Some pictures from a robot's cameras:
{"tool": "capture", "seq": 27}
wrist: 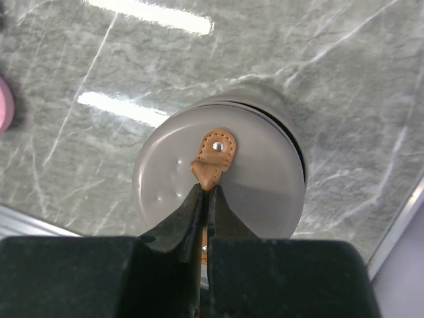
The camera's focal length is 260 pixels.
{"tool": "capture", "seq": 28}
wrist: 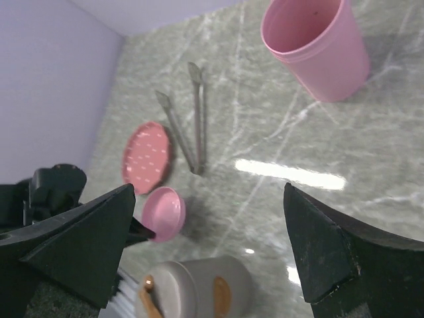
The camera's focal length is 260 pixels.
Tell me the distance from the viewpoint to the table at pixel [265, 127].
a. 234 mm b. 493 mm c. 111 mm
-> b
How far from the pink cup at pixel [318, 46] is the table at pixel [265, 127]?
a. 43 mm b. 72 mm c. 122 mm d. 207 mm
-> d
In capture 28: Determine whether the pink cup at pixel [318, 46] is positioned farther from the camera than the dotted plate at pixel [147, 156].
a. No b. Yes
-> a
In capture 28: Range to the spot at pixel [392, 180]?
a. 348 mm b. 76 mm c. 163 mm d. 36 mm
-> a
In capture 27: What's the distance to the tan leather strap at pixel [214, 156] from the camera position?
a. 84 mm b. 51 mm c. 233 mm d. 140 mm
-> d
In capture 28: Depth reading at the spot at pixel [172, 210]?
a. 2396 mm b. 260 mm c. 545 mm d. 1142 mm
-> c
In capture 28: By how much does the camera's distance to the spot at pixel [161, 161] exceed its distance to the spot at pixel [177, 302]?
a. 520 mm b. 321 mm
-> b
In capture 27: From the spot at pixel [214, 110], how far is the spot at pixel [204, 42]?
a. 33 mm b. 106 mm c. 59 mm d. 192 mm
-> d
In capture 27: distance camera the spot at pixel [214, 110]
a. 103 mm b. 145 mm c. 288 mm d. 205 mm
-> b
